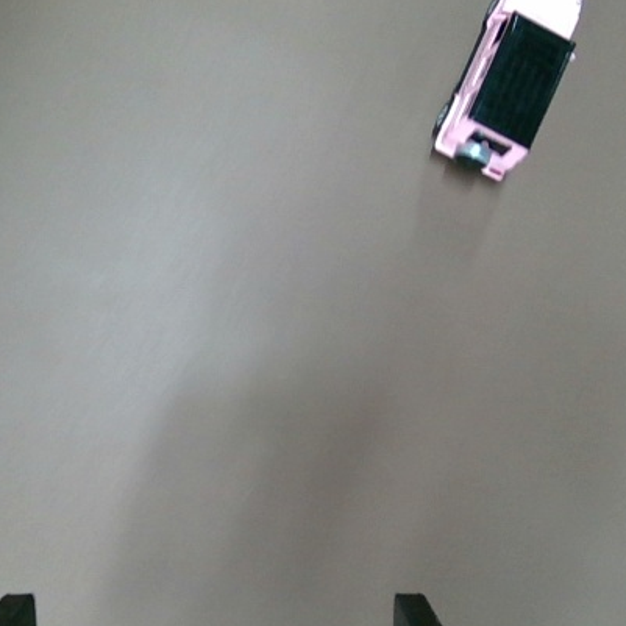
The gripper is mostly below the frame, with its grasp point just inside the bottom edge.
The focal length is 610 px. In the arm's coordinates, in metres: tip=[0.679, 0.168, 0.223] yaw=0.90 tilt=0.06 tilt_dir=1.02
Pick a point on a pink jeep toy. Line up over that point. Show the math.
Pink jeep toy: pixel (487, 125)
Where the gripper would land: (220, 445)
Error right in the image ≈ 0.156 m
Error up in the image ≈ 0.184 m
Image right, in the arm's axes = (cos(yaw), sin(yaw)) = (cos(0.90), sin(0.90)) = (0.622, 0.783)
Image up, in the arm's axes = (-sin(yaw), cos(yaw)) = (-0.783, 0.622)
Move = error right × image right + error up × image up = 0.156 × (0.622, 0.783) + 0.184 × (-0.783, 0.622) = (-0.047, 0.237) m
Target = tip + move = (0.679, 0.168) + (-0.047, 0.237) = (0.632, 0.405) m
Distance to move = √((-0.047)² + 0.237²) = 0.242 m
Lined up before moving (within 0.02 m)? 0.242 ≥ 0.02, so no
